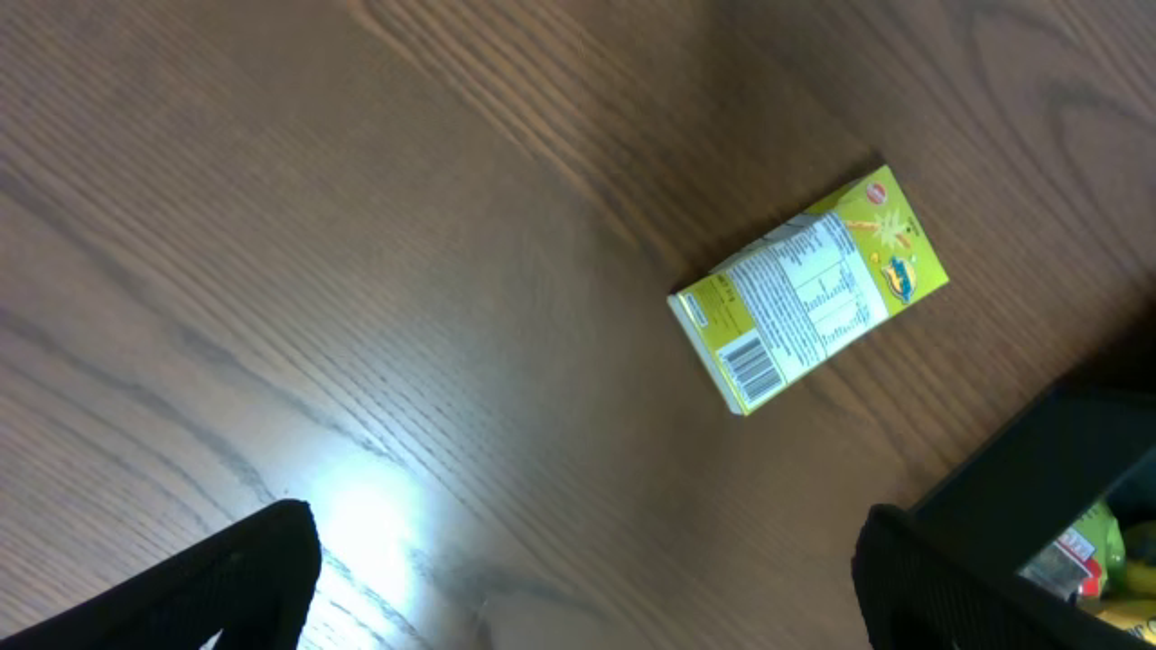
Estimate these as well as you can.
| the small yellow-green carton max extent | 150 millimeters |
| the small yellow-green carton aperture needed | 76 millimeters |
| distance camera to the small yellow-green carton | 327 millimeters |
